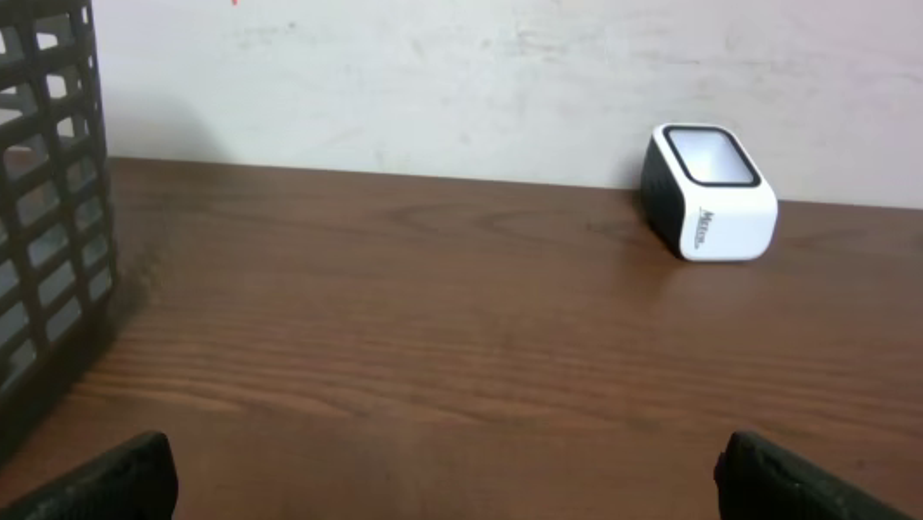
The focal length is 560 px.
How far is the white barcode scanner located at (709, 198) from where the picture was taken? Report lengths in m. -> Estimated at 0.470 metres.
What lateral correction lines the TCP up with the white barcode scanner located at (709, 198)? Report lengths in m. -> 0.223 metres right.
